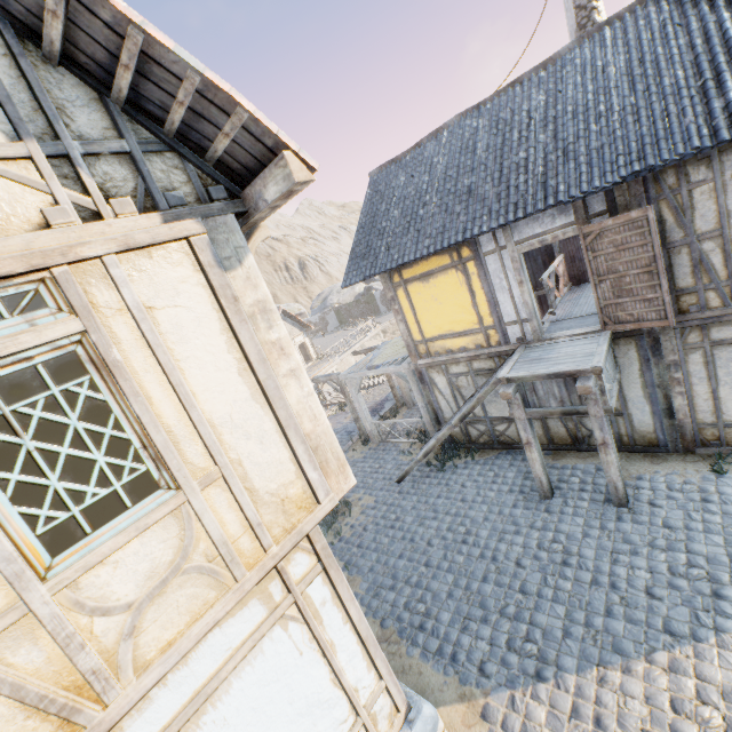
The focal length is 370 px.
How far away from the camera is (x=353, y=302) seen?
49.8 meters

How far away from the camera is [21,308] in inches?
91.7

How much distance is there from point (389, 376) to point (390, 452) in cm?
397

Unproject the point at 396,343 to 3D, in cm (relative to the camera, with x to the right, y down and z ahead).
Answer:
(116, -85, 1400)

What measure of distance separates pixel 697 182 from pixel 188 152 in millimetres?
7685

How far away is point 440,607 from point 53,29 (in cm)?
865

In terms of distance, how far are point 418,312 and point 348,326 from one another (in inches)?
1525

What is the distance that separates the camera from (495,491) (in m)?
9.02

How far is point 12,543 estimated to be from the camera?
220 centimetres

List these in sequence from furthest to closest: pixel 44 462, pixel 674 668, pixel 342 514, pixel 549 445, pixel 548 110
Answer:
pixel 342 514 → pixel 549 445 → pixel 548 110 → pixel 674 668 → pixel 44 462

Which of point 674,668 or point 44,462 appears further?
point 674,668

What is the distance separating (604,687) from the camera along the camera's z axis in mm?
4801

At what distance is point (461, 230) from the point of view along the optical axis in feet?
26.9

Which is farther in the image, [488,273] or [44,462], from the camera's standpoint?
[488,273]

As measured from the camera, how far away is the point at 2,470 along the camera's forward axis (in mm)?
2205

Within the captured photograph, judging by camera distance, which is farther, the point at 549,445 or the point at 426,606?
the point at 549,445

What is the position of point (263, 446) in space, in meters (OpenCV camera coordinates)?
(-0.94, 0.74, 3.36)

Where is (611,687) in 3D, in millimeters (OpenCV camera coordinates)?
(3200, 4199, 4773)

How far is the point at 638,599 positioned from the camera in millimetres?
5598

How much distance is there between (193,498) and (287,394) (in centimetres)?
119

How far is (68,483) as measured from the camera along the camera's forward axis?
2.40 meters

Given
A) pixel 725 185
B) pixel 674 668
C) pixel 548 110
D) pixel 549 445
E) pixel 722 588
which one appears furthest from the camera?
pixel 549 445

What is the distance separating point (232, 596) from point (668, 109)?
9.12 m
